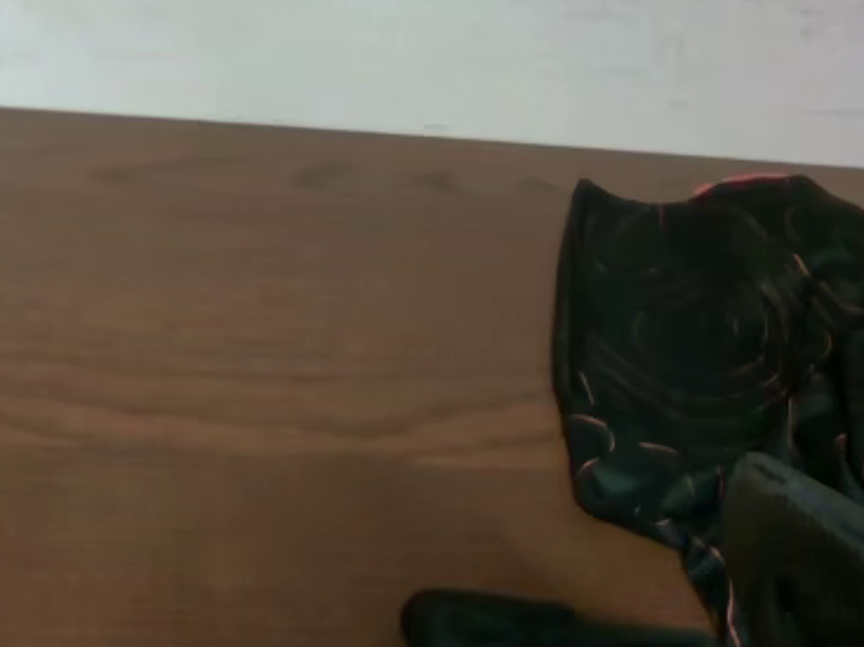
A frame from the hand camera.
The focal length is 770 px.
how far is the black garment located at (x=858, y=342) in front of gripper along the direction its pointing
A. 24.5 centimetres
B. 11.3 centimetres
A
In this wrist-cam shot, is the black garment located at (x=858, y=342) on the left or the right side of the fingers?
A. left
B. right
B
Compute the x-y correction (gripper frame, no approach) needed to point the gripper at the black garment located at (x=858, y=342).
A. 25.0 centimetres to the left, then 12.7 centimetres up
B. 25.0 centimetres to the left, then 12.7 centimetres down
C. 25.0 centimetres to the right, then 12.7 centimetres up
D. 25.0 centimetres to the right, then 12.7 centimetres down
D
